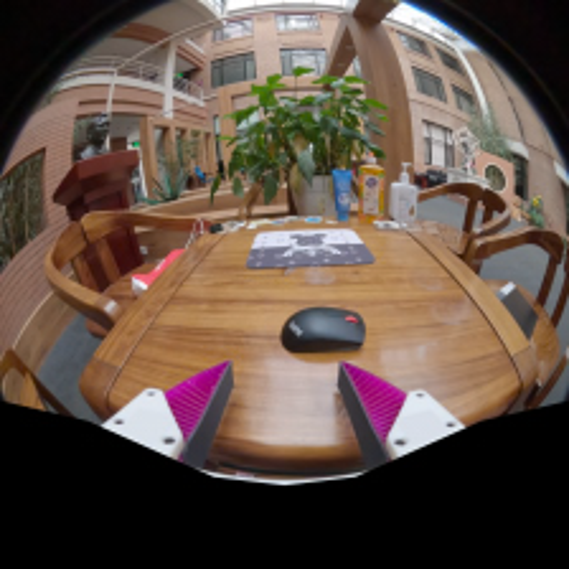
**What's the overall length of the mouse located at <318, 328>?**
9.1 cm.

